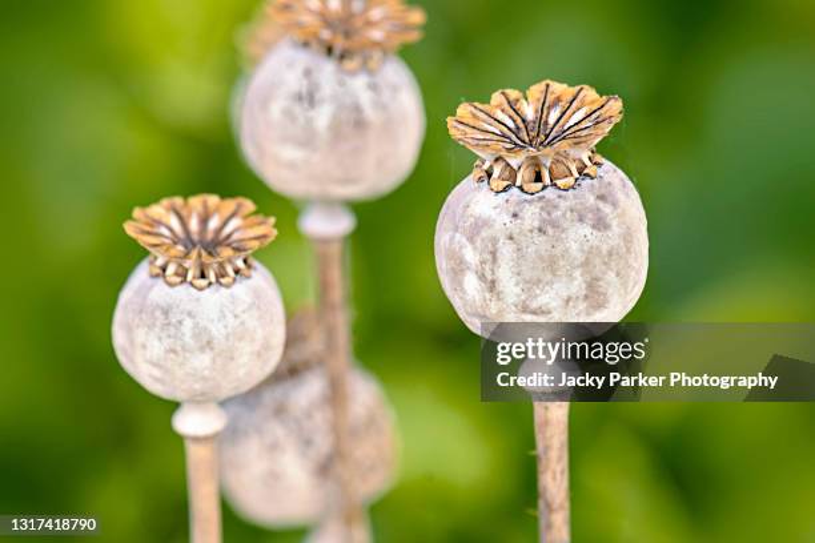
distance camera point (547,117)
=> 0.369 m
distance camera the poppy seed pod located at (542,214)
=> 0.362 m
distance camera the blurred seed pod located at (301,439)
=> 0.501 m
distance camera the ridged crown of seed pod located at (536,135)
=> 0.366 m
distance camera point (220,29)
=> 0.683 m
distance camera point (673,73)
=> 0.630 m
